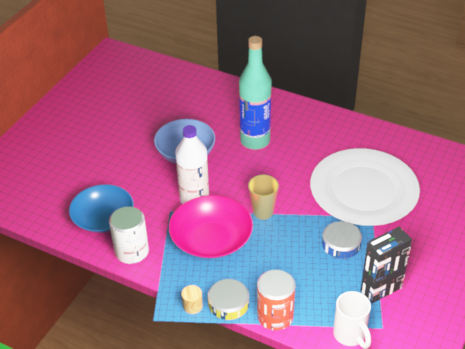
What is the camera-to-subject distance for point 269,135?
6.669ft

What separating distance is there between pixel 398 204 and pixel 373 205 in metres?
0.06

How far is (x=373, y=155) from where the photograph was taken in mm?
1994

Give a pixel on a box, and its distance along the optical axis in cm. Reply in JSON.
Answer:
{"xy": [385, 264], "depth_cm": 161.7}

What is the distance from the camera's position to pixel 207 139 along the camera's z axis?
2029mm

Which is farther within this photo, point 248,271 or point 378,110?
point 378,110

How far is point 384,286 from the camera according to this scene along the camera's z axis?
167.3 centimetres

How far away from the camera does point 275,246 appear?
71.23 inches

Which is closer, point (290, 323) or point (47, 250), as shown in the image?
point (290, 323)

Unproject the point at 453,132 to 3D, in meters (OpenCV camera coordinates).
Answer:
(0.885, -0.167, 3.277)

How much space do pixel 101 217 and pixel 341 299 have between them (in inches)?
23.61

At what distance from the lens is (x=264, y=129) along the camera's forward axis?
2000mm

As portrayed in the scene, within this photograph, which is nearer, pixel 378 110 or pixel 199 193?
pixel 199 193

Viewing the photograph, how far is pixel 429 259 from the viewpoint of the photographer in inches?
69.84

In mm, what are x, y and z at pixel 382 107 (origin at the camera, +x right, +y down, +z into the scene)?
(622, -279, 3398)

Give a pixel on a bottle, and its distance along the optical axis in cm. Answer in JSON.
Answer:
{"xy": [192, 166], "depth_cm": 180.1}

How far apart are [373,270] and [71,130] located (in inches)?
34.97

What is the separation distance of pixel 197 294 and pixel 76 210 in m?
0.39

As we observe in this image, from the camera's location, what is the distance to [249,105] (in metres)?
1.94
